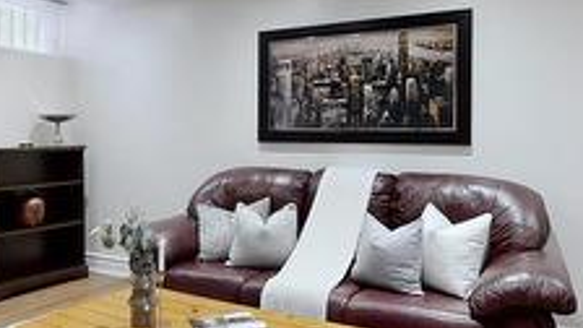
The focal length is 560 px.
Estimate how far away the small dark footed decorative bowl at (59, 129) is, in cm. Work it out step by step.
Edges: (37, 118), (76, 118)
True span ~ 34.9 cm
Apparent span = 76 - 37 = 39 px
Depth = focal length * true span / apparent span = 560 * 34.9 / 39 = 501.1 cm
